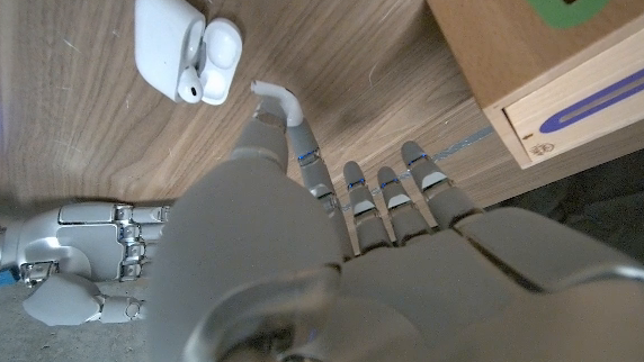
- depth reading for the point at (396, 105): 235mm.
- depth reading for the point at (504, 119): 124mm.
- depth reading for the point at (449, 71): 210mm.
- depth reading for the point at (77, 152): 236mm.
- depth reading for the point at (179, 126): 225mm.
